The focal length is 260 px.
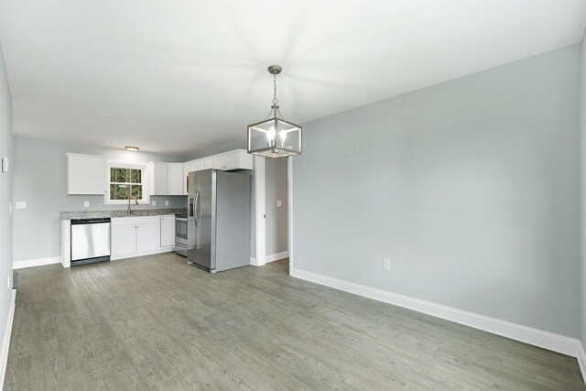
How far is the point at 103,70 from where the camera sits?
2439mm

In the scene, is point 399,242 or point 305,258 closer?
point 399,242

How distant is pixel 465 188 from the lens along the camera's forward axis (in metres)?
2.60

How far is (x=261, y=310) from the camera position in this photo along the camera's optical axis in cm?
297

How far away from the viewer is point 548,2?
165 centimetres

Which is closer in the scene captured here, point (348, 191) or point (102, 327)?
point (102, 327)

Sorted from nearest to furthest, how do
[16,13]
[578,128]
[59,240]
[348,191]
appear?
1. [16,13]
2. [578,128]
3. [348,191]
4. [59,240]

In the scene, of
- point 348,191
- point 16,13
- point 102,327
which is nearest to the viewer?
point 16,13

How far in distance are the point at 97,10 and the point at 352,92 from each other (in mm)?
2352

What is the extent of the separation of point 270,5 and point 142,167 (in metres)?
5.95

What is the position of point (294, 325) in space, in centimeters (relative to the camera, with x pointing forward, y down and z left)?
(262, 130, -1)

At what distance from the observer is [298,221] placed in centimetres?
419

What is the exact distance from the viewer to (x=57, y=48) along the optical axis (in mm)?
2080

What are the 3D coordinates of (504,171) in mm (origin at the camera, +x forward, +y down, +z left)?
(2391, -218, -1929)

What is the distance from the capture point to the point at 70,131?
4.52m

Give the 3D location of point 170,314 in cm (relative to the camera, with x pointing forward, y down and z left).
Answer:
(287, 131, 134)

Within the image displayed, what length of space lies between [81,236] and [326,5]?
225 inches

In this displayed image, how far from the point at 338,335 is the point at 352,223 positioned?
1461 mm

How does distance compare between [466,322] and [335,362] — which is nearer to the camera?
[335,362]

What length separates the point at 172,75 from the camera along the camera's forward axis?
2.57 metres

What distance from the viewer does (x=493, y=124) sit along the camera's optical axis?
2.44 meters

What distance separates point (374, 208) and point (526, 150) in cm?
154

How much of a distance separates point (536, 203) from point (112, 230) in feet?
21.3
